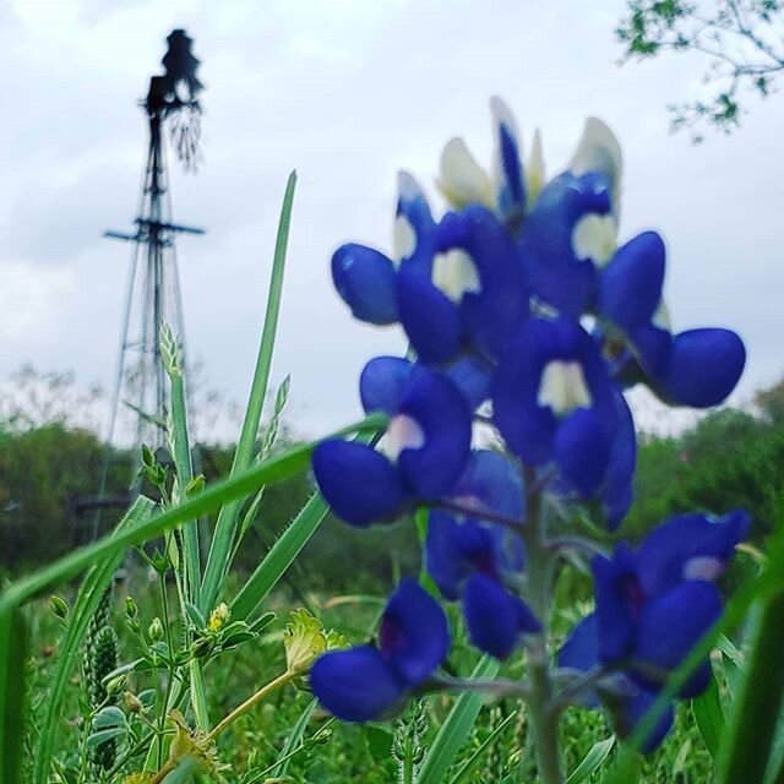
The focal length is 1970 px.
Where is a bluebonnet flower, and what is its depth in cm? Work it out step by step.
Position in the image: (654, 609)
Edge pixels: (605, 700), (738, 511)
Apparent span = sqrt((738 - 605)**2 + (700 - 511)**2) = 231 px
Actual span ~ 2.5 cm
Depth = focal length * actual span / apparent span = 1970 * 2.5 / 231 = 21.3 cm
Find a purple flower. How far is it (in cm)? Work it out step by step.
Position in the image: (402, 447)
Edge pixels: (342, 518), (446, 377)
Apparent span = sqrt((446 - 342)**2 + (518 - 377)**2) = 175 px
Actual span ~ 2.0 cm
Depth = focal length * actual span / apparent span = 1970 * 2.0 / 175 = 22.5 cm
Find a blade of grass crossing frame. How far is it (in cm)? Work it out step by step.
Position in the image: (251, 414)
Edge pixels: (207, 609), (295, 175)
Apparent span = sqrt((295 - 207)**2 + (609 - 175)**2) = 443 px
Actual span ~ 7.1 cm
Depth = focal length * actual span / apparent span = 1970 * 7.1 / 443 = 31.6 cm
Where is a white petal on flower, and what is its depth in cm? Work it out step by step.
Position in the image: (599, 156)
Edge pixels: (586, 120), (618, 211)
Apparent span = sqrt((618 - 586)**2 + (211 - 120)**2) = 96 px
Actual span ~ 1.2 cm
Depth = focal length * actual span / apparent span = 1970 * 1.2 / 96 = 24.6 cm
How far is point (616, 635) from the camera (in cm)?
21.3
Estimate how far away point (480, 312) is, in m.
0.23
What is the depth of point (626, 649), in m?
0.21
